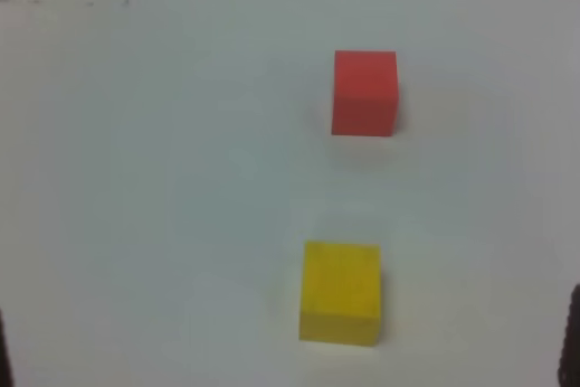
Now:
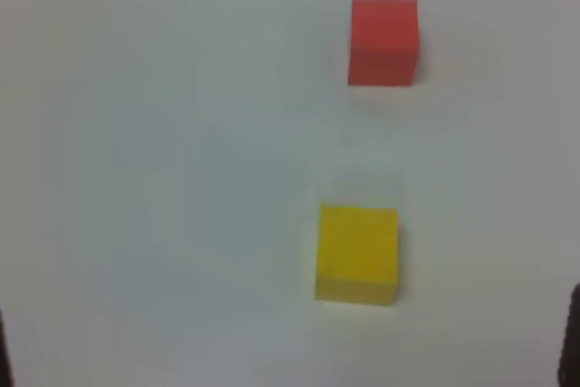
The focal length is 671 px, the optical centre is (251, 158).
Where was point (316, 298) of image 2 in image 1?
[300, 337]
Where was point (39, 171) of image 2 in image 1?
[24, 211]
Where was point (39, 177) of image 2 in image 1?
[24, 217]
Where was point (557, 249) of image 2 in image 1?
[537, 291]
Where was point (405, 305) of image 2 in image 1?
[388, 345]
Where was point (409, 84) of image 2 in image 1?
[389, 134]
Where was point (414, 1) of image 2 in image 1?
[393, 54]
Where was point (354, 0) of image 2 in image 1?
[337, 52]
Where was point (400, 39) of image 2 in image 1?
[381, 89]
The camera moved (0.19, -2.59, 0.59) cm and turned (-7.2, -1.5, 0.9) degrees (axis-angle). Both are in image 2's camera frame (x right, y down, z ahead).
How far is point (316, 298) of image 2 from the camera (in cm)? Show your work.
In image 1: (300, 337)
Lens distortion: small
Without the rotation = (300, 337) rotated by (7.2, 1.5, -0.9) degrees = (318, 249)
Parallax in y = 249 - 298 = -49 px
Pixels from centre = 249 - 158 = 91 px
Depth = (focal length × move down - pixels from centre × move ahead) / parallax = (671 × (-2.59) - 91 × 0.59) / (-49) = (-1737.89 - 53.69) / (-49) = -1791.58 / (-49) = 36.6 cm
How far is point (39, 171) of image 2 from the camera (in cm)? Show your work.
In image 1: (24, 211)
Lens distortion: small
Without the rotation = (24, 211) rotated by (7.2, 1.5, -0.9) degrees = (44, 130)
Parallax in y = 130 - 171 = -41 px
Pixels from centre = 130 - 158 = -28 px
Depth = (focal length × move down - pixels from centre × move ahead) / parallax = (671 × (-2.59) - (-28) × 0.59) / (-41) = (-1737.89 - (-16.52)) / (-41) = -1721.37 / (-41) = 42.0 cm
